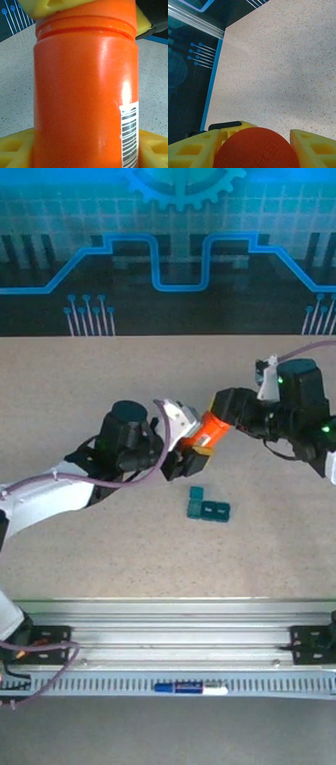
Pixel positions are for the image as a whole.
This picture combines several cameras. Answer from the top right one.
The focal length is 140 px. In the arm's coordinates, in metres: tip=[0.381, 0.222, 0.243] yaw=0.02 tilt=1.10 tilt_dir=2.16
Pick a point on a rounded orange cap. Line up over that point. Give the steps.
Rounded orange cap: at (256, 149)
Going straight down, the gripper lands at: (256, 136)
Offset right in the image: about 0.013 m
Offset up in the image: about -0.006 m
Image right, in the arm's axes = (cos(yaw), sin(yaw)) = (cos(0.02), sin(0.02)) = (1.000, 0.020)
Image up, in the arm's axes = (-sin(yaw), cos(yaw)) = (-0.020, 1.000)
Move = offset right * image right + offset up * image up = 0.013 * (1.000, 0.020) + (-0.006) * (-0.020, 1.000) = (0.013, -0.006) m
New position = tip + move = (0.381, 0.222) + (0.013, -0.006) = (0.394, 0.216) m
Length of the move = sqrt(0.013^2 + (-0.006)^2) = 0.014 m
Lined up to begin with (within 0.02 m)? 0.014 < 0.02, so yes
